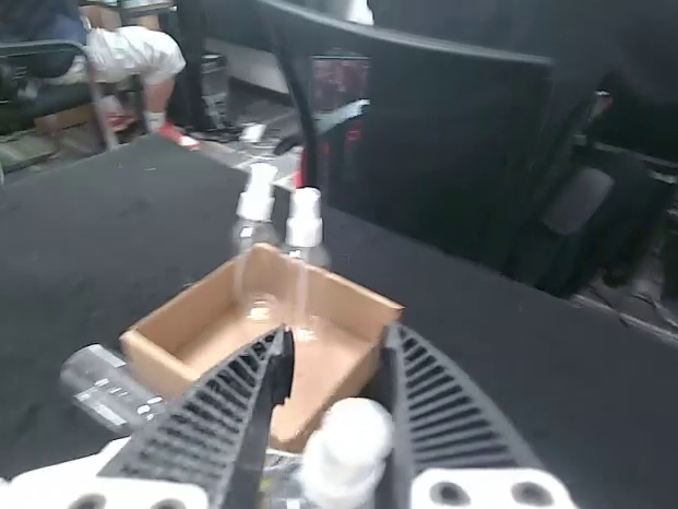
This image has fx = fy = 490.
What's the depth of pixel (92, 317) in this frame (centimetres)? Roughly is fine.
43 cm
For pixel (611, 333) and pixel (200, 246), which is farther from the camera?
pixel (200, 246)
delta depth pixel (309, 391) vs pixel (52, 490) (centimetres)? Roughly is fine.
30 cm
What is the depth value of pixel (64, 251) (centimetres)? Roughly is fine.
49 cm
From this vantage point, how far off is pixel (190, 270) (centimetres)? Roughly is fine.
48 cm
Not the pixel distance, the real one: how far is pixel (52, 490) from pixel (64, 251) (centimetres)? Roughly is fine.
48 cm
